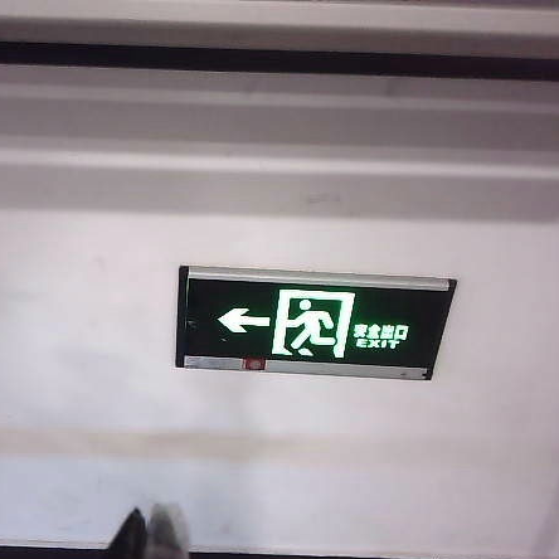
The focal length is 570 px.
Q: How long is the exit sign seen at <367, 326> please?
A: The physical length of the exit sign seen at <367, 326> comes to roughly 39.0 cm.
